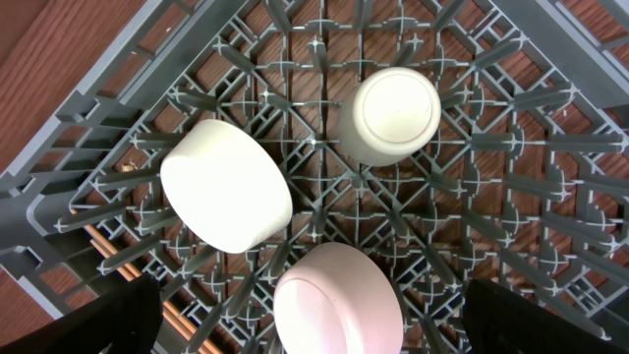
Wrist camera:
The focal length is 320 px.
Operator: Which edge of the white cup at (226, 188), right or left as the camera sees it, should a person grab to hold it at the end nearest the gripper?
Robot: right
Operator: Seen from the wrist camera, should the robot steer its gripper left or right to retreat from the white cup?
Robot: right
